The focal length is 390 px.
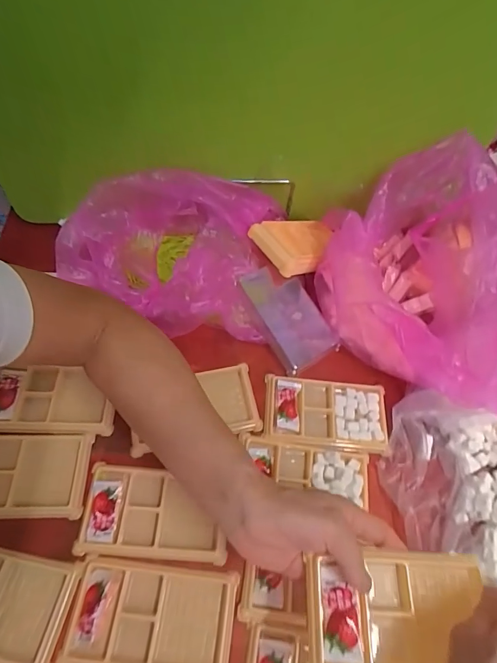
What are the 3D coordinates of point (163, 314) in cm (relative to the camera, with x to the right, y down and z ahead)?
(-9.7, -1.9, 44.8)

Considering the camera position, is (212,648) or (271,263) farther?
(271,263)

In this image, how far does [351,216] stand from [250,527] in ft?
1.118

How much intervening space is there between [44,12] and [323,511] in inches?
18.00

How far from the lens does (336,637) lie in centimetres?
26.9

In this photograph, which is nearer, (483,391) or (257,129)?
(483,391)

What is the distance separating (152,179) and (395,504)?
0.441 m

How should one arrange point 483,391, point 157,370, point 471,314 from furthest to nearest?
point 471,314
point 483,391
point 157,370

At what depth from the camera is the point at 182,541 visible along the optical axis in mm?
365

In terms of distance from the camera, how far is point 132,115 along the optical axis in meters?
0.430

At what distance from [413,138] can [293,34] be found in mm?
239

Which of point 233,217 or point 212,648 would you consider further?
point 233,217

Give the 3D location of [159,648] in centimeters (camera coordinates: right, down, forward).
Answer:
(-7.4, 26.4, 32.8)

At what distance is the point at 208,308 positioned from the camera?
433mm

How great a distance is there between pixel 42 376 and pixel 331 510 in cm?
33.9

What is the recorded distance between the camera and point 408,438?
0.416 m

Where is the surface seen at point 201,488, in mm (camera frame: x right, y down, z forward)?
(-35, 118, 296)

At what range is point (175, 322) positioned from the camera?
1.469 ft

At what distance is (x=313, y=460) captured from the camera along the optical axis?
410 mm

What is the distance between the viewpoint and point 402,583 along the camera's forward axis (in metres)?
0.292

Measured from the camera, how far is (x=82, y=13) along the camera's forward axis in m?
0.319

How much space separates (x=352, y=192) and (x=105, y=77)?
32.7 cm

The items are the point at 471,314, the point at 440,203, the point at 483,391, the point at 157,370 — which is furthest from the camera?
the point at 440,203
